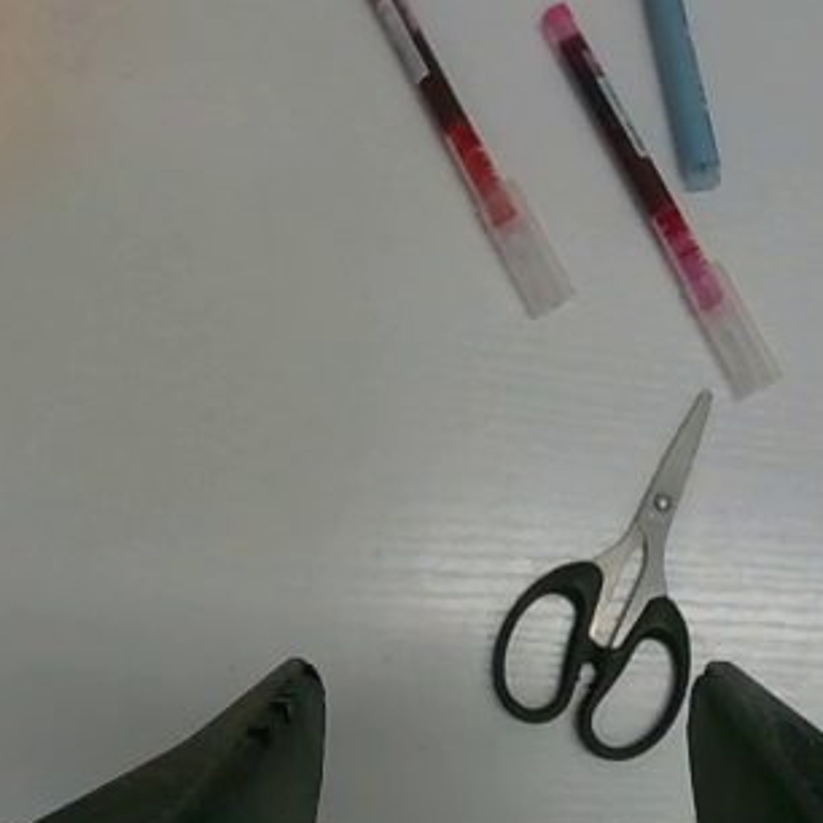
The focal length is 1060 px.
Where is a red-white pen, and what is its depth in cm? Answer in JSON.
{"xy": [735, 340], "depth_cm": 33.3}
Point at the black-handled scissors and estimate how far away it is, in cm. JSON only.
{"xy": [652, 619], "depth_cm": 31.8}
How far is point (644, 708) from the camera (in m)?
0.316
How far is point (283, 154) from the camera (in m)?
0.329
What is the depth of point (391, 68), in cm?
33.5
